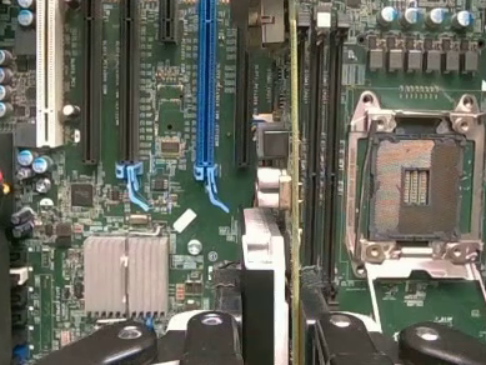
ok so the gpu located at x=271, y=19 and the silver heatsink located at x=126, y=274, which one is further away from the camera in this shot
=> The silver heatsink is more distant.
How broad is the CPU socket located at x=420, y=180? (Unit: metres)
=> The CPU socket located at x=420, y=180: about 0.076 metres.
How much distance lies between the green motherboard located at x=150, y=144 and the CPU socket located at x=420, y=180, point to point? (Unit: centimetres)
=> Estimated: 15.0 centimetres.
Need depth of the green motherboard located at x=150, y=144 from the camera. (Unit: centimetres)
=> It's 26.7 centimetres away.
